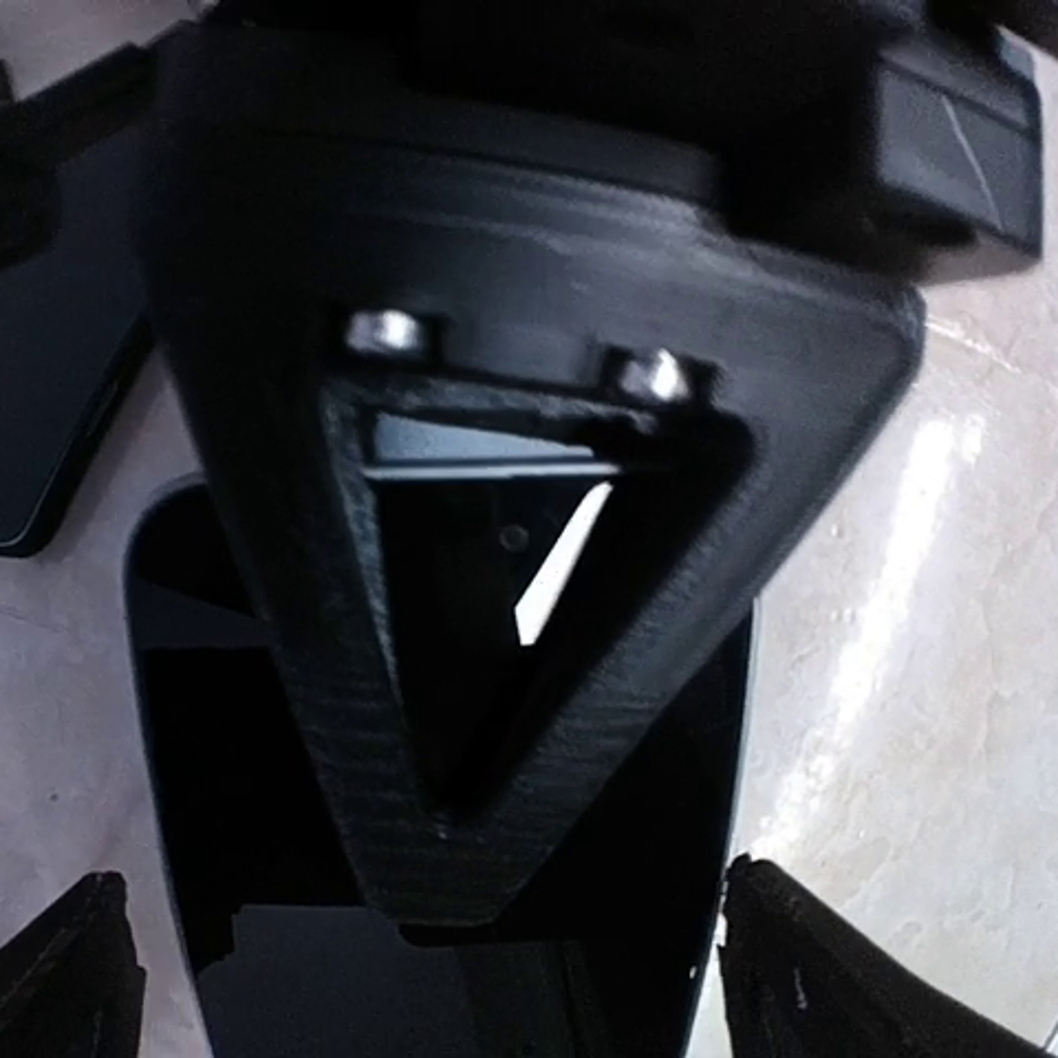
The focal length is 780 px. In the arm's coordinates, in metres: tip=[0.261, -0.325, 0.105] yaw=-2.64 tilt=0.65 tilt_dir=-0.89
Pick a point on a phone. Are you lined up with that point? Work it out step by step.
Phone: pixel (36, 362)
Where the gripper would land, going straight down: (428, 915)
Error right in the picture: about -0.128 m
Error up in the picture: about 0.124 m
Picture right, in the arm's axes = (cos(yaw), sin(yaw)) = (cos(-2.64), sin(-2.64)) = (-0.877, -0.481)
Picture up, in the arm's axes = (-sin(yaw), cos(yaw)) = (0.481, -0.877)
Move = error right * picture right + error up * picture up = -0.128 * (-0.877, -0.481) + 0.124 * (0.481, -0.877) = (0.172, -0.047) m
Target = tip + move = (0.261, -0.325) + (0.172, -0.047) = (0.433, -0.372) m
Distance to move = sqrt(0.172^2 + (-0.047)^2) = 0.178 m
Lined up (within 0.02 m)? 0.178 >= 0.02, so no
